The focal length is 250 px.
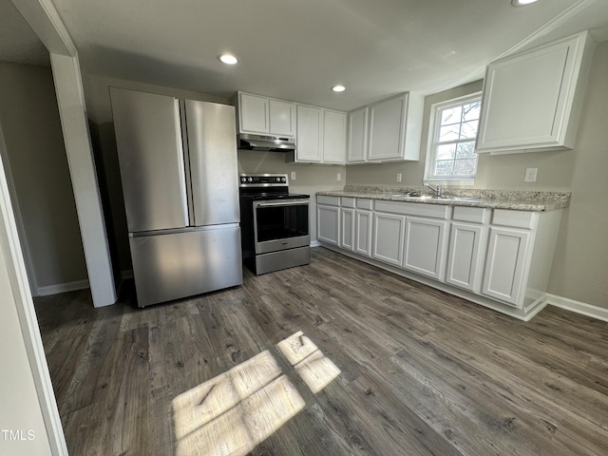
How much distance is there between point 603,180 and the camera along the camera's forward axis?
76.1 inches

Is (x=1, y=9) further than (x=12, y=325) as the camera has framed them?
Yes

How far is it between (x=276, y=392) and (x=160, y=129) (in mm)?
2108

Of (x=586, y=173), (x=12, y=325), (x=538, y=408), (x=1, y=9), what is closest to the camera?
(x=12, y=325)

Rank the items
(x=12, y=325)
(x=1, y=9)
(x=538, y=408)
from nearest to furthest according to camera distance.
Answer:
(x=12, y=325), (x=538, y=408), (x=1, y=9)

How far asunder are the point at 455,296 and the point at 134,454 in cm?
260

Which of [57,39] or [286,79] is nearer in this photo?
[57,39]

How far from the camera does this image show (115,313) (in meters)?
2.16

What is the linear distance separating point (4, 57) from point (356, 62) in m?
3.02

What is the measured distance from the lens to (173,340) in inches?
70.2

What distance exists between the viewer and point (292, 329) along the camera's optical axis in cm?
192

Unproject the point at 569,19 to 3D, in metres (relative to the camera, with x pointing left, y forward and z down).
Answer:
(-1.77, 1.65, -1.39)

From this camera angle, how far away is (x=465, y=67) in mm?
2342

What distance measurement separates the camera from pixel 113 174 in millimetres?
2686

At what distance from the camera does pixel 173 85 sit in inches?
110

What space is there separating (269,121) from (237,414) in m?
2.99

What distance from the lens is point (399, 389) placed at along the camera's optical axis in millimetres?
1370

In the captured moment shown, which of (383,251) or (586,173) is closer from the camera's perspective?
(586,173)

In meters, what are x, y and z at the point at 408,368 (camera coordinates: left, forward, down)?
(-0.64, 1.52, 0.86)

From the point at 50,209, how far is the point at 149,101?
5.23 ft

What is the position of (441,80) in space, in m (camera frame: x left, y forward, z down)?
(-1.45, 2.62, -1.56)

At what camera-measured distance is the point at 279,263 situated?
3.12 meters

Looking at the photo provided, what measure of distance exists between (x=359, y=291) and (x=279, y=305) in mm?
841
